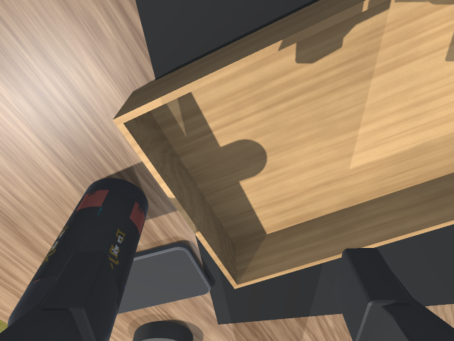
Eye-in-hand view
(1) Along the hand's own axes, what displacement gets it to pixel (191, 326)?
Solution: left by 2 inches, down by 10 inches and forward by 6 inches
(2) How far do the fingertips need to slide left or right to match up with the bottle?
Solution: left by 3 inches
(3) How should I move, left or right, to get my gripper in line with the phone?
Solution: left
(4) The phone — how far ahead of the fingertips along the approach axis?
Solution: 5 inches
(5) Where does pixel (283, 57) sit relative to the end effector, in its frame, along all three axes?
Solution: right by 1 inch, up by 2 inches and forward by 5 inches
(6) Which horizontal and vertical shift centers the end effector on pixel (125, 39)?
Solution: left by 2 inches and up by 2 inches
